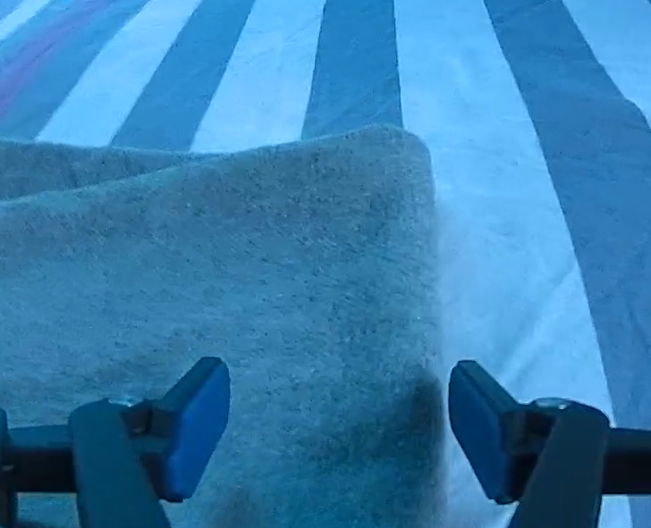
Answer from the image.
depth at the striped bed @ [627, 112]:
26.6cm
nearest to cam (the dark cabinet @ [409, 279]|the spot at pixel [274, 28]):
no dark cabinet in view
